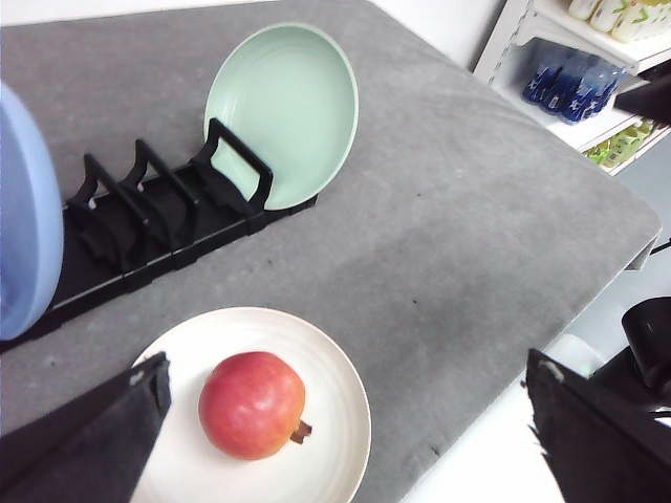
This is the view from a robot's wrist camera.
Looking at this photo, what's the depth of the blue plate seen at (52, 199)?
about 30.2 centimetres
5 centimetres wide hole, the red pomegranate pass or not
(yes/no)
no
